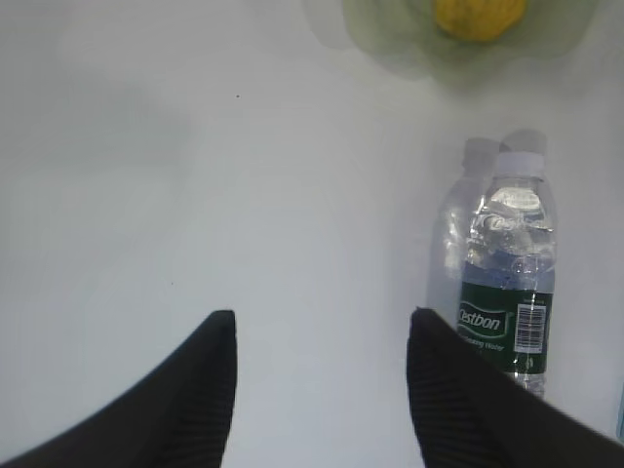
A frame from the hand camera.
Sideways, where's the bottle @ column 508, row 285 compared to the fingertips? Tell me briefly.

Approximately 4.9 in to the right.

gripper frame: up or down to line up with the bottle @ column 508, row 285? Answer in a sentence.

The gripper should go down.

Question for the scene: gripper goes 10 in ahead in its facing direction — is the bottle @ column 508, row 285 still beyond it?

No

